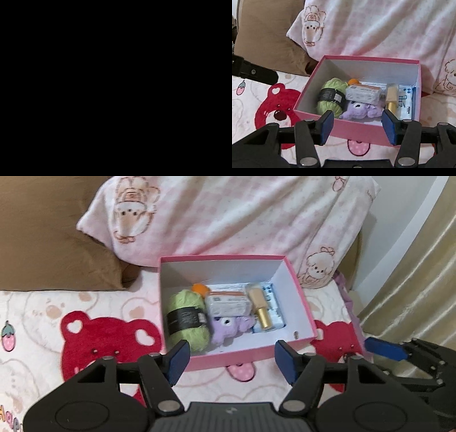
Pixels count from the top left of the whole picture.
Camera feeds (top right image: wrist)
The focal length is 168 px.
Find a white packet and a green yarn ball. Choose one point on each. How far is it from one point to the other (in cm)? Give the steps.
White packet: at (364, 95), depth ≈ 42.7 cm
Green yarn ball: at (331, 98), depth ≈ 42.3 cm
Offset in the image plane ≈ 8.3 cm
Depth offset = 42.7 − 42.3 = 0.4 cm
Distance = √(offset in the image plane² + depth offset²) = √(8.3² + 0.4²) = 8.3 cm
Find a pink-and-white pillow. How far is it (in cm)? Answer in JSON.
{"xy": [404, 22], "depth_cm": 41.5}
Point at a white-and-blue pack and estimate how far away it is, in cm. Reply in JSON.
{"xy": [406, 101], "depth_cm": 43.4}
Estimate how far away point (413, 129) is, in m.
0.09
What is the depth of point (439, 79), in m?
0.43
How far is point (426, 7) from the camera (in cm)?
36.8
